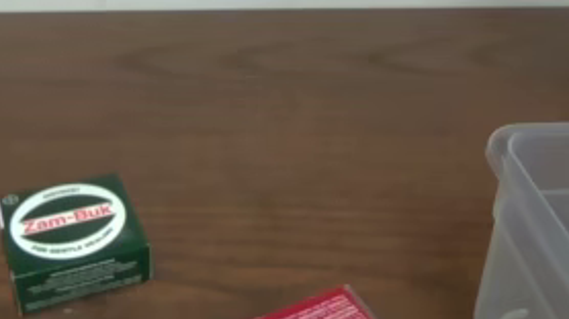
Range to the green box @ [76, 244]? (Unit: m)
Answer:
0.313 metres.
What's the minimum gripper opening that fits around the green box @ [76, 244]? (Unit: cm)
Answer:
6.3 centimetres.
